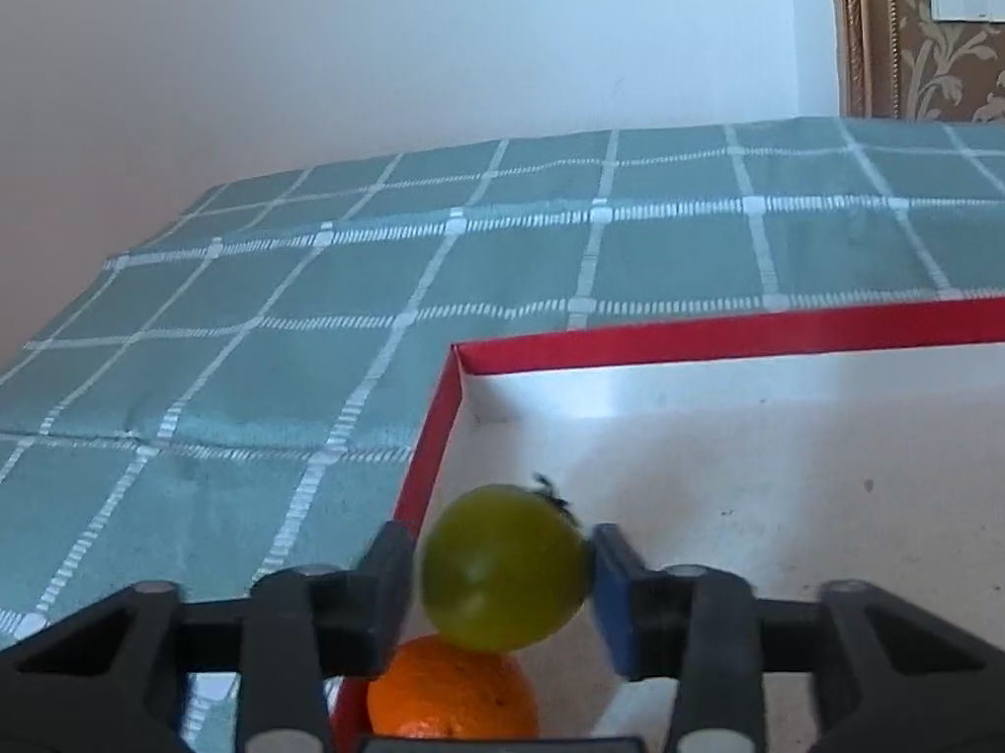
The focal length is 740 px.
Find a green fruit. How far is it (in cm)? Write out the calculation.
Location: (507, 569)
Opposite edges: (496, 484), (513, 650)
Size in pixels = √((513 - 496)² + (650 - 484)²) = 167 px
Real size ≈ 3.2 cm
Depth = focal length × real size / size in pixels = 740 × 3.2 / 167 = 14.2 cm
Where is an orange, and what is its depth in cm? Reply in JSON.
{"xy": [435, 690], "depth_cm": 13.7}
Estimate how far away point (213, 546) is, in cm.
24.6
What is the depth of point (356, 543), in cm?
23.7
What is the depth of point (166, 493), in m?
0.273
